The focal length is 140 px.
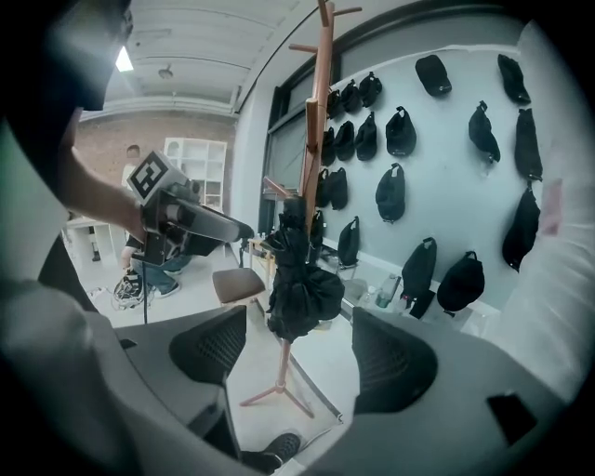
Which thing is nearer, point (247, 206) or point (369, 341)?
point (369, 341)

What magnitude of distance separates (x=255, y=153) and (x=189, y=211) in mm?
1825

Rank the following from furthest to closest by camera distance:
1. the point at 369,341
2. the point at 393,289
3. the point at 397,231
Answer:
the point at 393,289 > the point at 397,231 > the point at 369,341

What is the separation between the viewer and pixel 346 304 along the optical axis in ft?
2.867

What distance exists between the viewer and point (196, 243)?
0.698 feet

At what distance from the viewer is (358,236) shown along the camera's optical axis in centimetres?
76.5

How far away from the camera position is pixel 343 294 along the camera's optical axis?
0.287 m

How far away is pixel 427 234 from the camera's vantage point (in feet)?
1.574

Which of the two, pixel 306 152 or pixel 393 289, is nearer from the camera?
pixel 306 152

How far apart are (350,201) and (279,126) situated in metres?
1.235

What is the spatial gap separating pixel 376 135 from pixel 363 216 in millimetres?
450

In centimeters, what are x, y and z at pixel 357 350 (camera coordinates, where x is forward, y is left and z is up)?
(7.4, -3.9, -7.3)

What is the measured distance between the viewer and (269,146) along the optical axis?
1.570m

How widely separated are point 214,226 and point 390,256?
2.430 ft

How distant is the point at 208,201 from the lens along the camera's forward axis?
6.994 feet

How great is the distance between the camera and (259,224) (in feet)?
6.231

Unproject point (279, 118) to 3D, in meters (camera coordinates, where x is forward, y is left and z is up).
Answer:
(1.530, 0.249, 1.618)

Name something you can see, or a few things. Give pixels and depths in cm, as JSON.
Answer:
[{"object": "umbrella", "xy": [302, 288], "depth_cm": 22.7}]
